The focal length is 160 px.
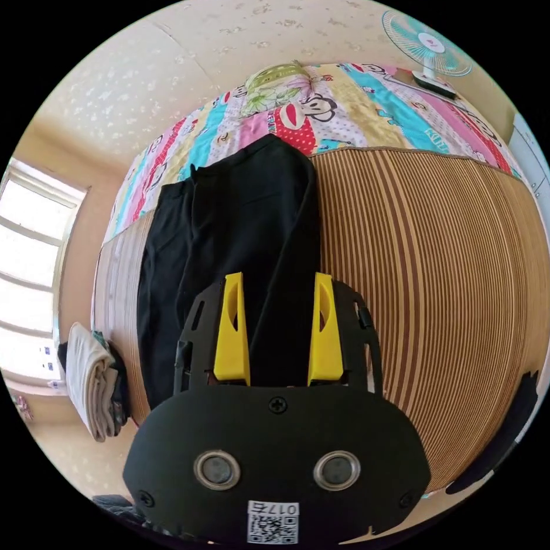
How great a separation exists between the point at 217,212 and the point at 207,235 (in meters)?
0.05

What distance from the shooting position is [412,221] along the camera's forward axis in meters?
0.19

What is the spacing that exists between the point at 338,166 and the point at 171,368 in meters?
0.52

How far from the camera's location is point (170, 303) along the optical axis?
1.004 feet

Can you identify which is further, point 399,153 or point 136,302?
point 136,302

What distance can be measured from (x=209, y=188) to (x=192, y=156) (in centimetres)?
30.7

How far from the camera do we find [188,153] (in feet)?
1.49

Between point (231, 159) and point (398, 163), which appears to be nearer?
point (398, 163)

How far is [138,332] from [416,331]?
587 mm

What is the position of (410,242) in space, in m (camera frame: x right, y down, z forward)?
(0.193, -0.048, 0.185)

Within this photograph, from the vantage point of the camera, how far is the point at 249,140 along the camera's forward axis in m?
0.35

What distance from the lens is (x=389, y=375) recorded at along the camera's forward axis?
164 millimetres

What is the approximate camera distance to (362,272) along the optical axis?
0.20m

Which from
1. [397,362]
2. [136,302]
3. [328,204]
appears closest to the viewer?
[397,362]

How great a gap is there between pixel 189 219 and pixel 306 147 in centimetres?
28.8

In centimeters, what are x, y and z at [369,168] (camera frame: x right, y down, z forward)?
(16.4, -18.7, 22.4)

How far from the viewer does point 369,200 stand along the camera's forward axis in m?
0.21

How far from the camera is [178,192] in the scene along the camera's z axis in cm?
35.9

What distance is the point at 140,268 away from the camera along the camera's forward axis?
377mm

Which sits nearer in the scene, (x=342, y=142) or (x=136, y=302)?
(x=342, y=142)

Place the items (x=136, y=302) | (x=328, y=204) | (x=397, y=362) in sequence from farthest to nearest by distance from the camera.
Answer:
(x=136, y=302) > (x=328, y=204) > (x=397, y=362)

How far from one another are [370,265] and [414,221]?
0.344 ft

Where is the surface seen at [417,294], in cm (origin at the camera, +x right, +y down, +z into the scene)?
(19.2, 2.5, 17.1)
